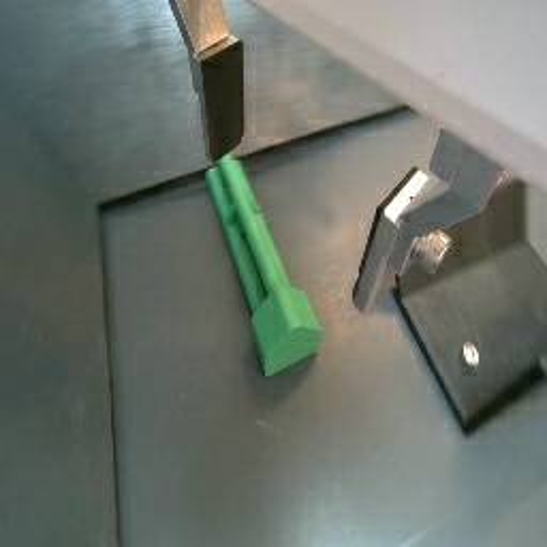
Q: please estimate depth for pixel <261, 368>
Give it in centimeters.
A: 22.7
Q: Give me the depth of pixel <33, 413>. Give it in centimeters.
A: 17.2
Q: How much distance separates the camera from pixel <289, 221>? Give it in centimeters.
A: 28.4
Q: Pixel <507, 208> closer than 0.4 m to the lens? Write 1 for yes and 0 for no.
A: 1
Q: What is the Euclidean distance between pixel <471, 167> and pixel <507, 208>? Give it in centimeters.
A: 21.7
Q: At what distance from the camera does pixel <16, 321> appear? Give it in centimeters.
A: 18.5
